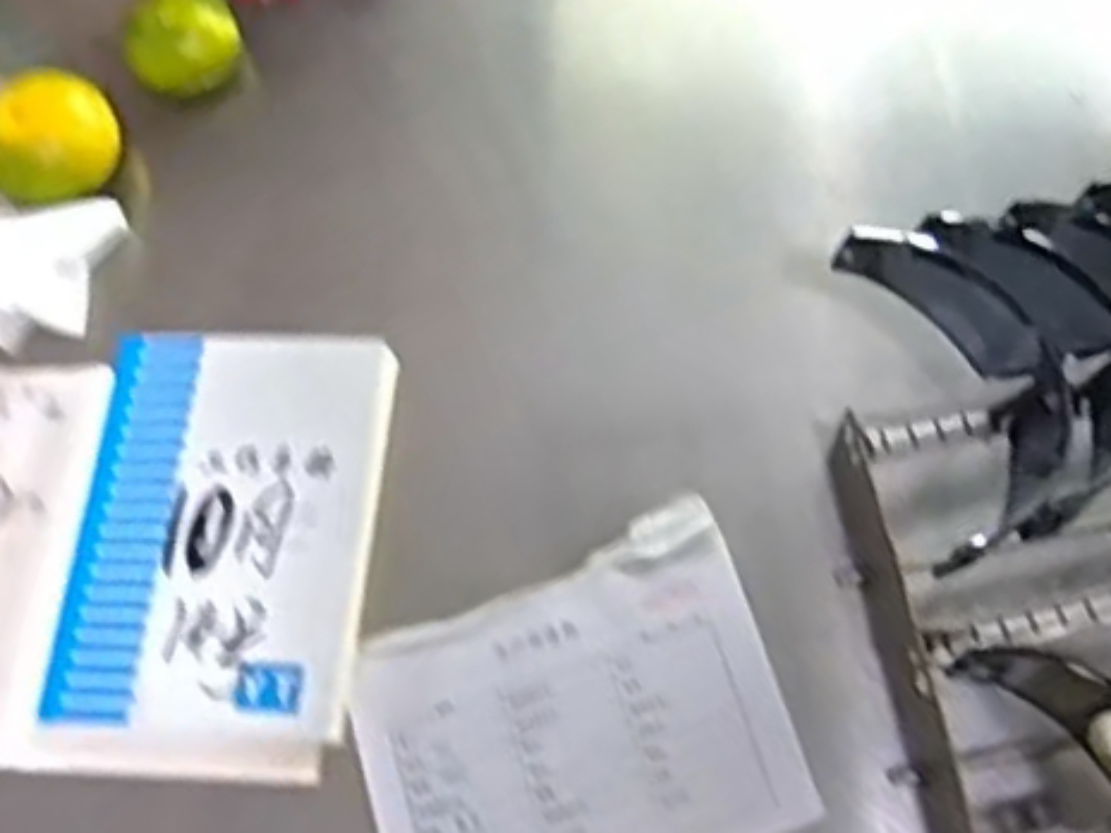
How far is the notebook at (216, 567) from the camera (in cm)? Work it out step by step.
Edges: (243, 337), (175, 746)
Physical size ≈ 17.9 cm
Apparent size = √((243 − 175)² + (746 − 337)²) = 415 px
Focal length ≈ 1400 px
Distance from the camera = focal length × physical size / apparent size = 1400 × 17.9 / 415 = 60.4 cm
